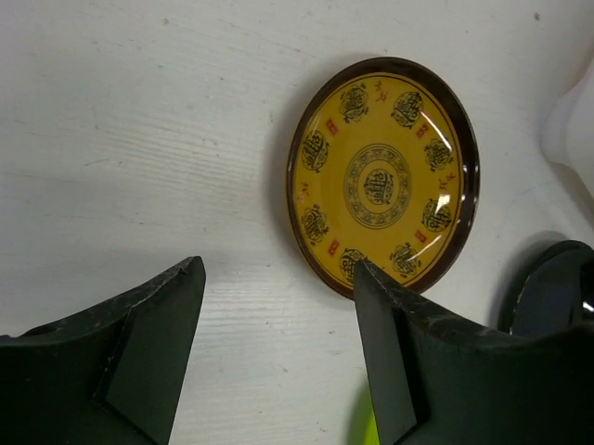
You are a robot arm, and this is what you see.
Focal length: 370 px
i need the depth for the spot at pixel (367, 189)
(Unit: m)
approx. 0.233 m
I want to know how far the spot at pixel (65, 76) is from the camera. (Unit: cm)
approx. 16.0 cm
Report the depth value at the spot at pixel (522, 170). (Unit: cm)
approx. 30.4 cm
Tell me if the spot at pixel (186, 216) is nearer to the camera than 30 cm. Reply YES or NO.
YES
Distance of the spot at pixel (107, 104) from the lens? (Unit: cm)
approx. 16.8 cm
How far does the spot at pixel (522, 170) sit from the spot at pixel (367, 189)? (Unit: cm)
approx. 16.5 cm
